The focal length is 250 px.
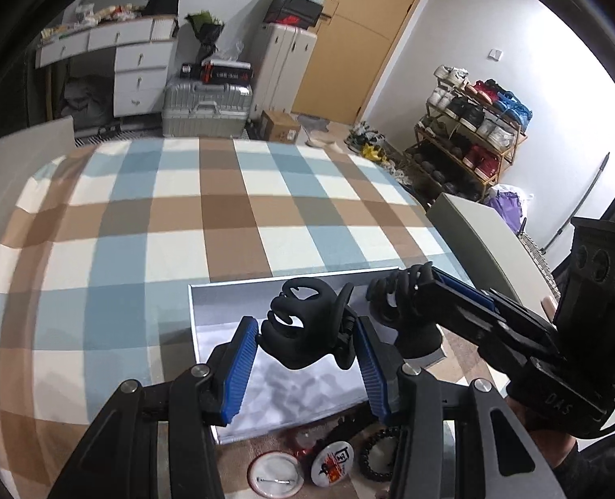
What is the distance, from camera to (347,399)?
18.5 cm

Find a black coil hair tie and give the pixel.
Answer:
[380, 459]

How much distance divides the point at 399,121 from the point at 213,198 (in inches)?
84.66

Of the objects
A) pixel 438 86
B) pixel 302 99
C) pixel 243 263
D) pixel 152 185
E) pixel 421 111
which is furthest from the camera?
pixel 302 99

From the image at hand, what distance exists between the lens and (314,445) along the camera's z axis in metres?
0.15

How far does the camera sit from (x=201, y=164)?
343 millimetres

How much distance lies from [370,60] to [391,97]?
0.41m

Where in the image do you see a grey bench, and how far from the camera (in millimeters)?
[484, 236], 417 millimeters

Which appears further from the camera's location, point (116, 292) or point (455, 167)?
point (455, 167)

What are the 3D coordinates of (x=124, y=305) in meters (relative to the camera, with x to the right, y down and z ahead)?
(-0.162, 0.048, 0.173)

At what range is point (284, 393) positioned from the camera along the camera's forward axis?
17.4 centimetres

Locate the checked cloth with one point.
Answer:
[183,211]

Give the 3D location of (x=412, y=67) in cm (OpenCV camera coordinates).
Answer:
(92.7, -163.5, 163.1)

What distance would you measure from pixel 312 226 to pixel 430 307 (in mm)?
229

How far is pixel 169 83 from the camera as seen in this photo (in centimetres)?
93.3

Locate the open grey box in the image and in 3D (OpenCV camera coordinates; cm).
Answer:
[208, 292], at (-6.6, 2.8, 15.6)

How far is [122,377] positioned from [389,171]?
157.1 cm

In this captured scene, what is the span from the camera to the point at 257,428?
0.15 metres

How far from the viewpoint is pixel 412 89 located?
1700 mm

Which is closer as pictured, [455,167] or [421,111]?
[455,167]

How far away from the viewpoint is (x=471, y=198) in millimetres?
1267
